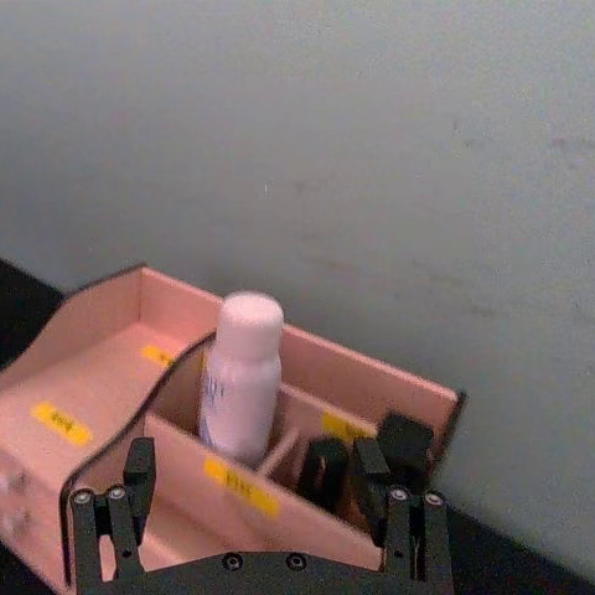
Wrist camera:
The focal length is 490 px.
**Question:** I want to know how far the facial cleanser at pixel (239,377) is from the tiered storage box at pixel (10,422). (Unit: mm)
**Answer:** 162 mm.

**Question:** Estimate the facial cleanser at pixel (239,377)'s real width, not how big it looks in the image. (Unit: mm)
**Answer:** 43 mm.

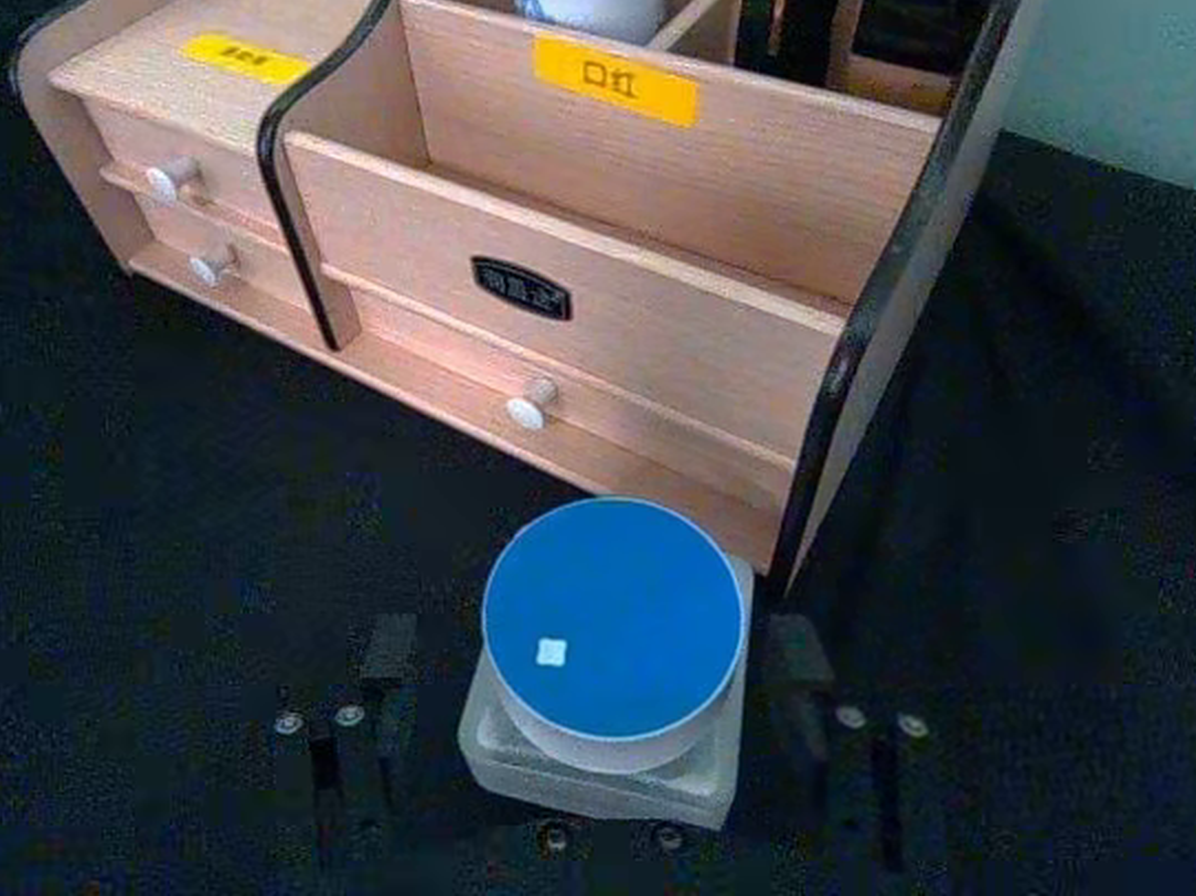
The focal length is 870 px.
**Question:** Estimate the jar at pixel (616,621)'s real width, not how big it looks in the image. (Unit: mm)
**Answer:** 52 mm.

